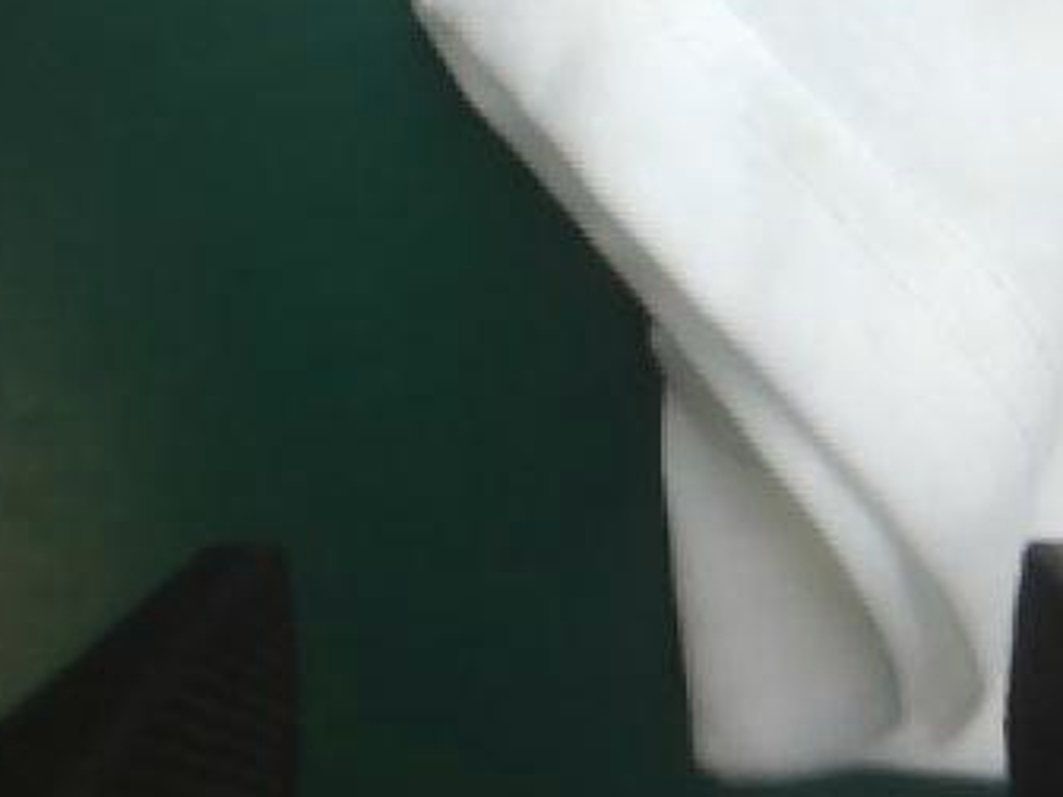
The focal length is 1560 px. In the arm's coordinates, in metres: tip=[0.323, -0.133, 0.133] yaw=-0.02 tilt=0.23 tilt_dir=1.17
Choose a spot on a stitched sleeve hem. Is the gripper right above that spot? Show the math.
Stitched sleeve hem: pixel (757, 238)
Going straight down, the gripper lands at: (622, 469)
Offset right in the picture ≈ 0.013 m
Offset up in the picture ≈ 0.025 m
Picture right, in the arm's axes = (cos(yaw), sin(yaw)) = (cos(-0.02), sin(-0.02)) = (1.000, -0.020)
Picture up, in the arm's axes = (-sin(yaw), cos(yaw)) = (0.020, 1.000)
Move = offset right * picture right + offset up * picture up = 0.013 * (1.000, -0.020) + 0.025 * (0.020, 1.000) = (0.013, 0.025) m
New position = tip + move = (0.323, -0.133) + (0.013, 0.025) = (0.336, -0.108) m
Length of the move = sqrt(0.013^2 + 0.025^2) = 0.028 m
Lined up (within 0.02 m)? 0.028 >= 0.02, so no
